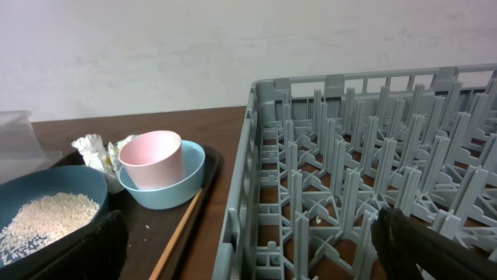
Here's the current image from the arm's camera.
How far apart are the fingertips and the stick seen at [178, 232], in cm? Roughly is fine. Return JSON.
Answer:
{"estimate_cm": 23}
